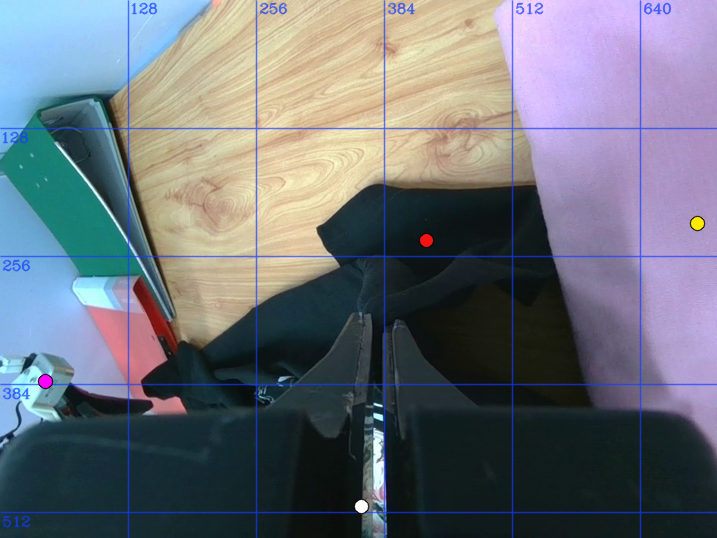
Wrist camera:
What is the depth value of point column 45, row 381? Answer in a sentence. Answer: The camera sees point column 45, row 381 at a depth of 49.6 centimetres.
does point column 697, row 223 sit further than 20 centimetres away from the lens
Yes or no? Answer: No
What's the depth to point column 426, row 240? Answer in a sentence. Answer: The scene depth at point column 426, row 240 is 29.2 centimetres.
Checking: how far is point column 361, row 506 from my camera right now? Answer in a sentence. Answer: From where the picture was taken, point column 361, row 506 is about 6.5 centimetres away.
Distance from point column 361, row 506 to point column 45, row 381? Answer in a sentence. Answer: The distance separating point column 45, row 381 and point column 361, row 506 is roughly 54.0 centimetres.
